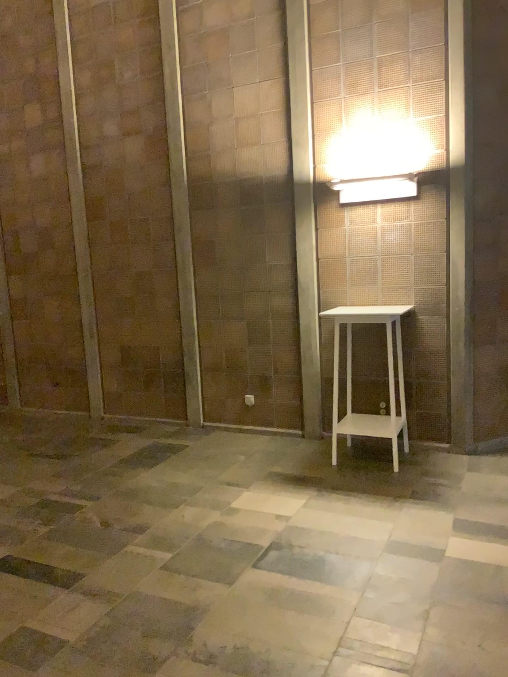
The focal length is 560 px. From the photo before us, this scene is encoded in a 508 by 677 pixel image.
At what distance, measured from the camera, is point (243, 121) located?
16.1 feet

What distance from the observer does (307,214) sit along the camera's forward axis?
4.72 meters

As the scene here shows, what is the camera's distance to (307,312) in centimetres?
483

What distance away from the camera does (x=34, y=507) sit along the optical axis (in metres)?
3.73

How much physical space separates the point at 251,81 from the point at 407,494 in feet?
11.7

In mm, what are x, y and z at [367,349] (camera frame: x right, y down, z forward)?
(936, 147, 4574)

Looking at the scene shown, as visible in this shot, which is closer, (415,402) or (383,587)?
(383,587)

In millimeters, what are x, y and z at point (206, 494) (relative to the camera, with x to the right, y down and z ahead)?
(-319, 1122, 3850)

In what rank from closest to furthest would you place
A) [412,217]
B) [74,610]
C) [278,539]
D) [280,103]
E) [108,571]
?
[74,610], [108,571], [278,539], [412,217], [280,103]

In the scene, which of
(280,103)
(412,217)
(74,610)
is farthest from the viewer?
(280,103)

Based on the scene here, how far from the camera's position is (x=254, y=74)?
479 cm

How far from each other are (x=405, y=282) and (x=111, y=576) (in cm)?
302

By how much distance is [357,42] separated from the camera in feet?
14.4

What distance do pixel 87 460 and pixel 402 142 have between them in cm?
357

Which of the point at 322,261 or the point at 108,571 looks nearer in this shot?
the point at 108,571

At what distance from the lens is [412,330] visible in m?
4.50

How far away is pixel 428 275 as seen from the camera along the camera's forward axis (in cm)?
440

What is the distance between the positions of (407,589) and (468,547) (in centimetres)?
56

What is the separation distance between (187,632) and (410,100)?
12.7ft

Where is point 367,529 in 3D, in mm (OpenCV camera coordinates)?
(665, 1145, 3248)

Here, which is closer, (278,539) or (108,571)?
(108,571)

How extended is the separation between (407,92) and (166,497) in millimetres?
3468

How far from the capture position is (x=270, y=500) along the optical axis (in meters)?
3.71
